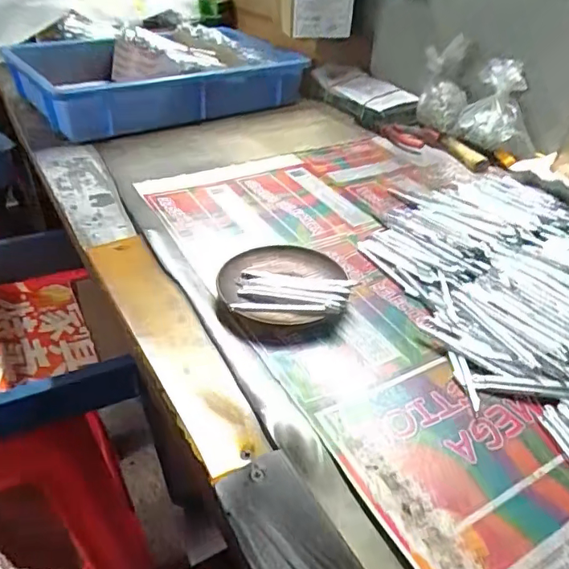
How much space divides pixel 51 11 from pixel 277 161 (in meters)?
0.574

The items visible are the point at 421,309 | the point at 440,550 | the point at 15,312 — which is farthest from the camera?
the point at 15,312

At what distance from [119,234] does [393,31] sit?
0.589 meters

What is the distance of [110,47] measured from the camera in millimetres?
869

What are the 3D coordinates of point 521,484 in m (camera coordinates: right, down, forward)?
(0.150, 0.127, 0.313)

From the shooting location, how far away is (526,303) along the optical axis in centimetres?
41.7

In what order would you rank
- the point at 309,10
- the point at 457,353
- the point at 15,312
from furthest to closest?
the point at 309,10, the point at 15,312, the point at 457,353

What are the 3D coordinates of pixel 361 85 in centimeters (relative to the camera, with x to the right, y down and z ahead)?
(13.0, -33.6, 83.5)

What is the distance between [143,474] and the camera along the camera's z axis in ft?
3.318

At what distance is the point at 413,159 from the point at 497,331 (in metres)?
0.367

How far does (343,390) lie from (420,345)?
3.47 inches

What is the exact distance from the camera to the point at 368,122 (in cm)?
78.8

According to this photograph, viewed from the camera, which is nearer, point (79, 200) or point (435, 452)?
point (435, 452)

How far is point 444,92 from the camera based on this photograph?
2.335 feet

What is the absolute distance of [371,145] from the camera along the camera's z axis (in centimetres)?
73.5

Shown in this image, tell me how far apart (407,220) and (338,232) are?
0.074 m

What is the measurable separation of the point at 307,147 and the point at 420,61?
0.328 metres

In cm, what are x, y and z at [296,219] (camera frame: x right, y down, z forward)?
(1.3, -7.4, 55.5)

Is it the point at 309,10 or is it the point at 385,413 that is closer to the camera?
the point at 385,413

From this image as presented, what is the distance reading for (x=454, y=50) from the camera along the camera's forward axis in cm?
71.0

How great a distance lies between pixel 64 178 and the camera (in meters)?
0.611

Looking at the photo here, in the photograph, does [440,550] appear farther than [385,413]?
No

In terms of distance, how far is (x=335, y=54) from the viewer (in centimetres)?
85.9
